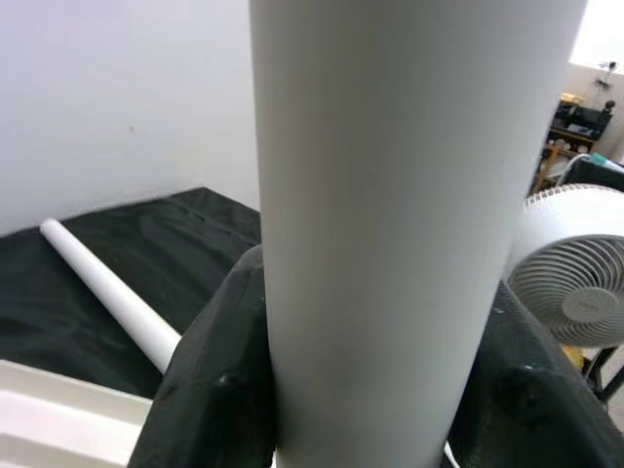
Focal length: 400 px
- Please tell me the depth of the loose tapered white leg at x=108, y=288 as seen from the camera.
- 405 millimeters
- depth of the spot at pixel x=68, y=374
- 337 millimeters
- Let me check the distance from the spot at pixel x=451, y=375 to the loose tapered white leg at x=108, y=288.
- 423 millimeters
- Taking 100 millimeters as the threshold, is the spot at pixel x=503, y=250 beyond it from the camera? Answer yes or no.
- no
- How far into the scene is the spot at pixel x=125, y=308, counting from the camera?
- 380 millimeters
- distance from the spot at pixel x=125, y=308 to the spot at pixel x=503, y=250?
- 392 millimeters
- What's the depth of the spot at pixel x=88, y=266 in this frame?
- 436 millimeters
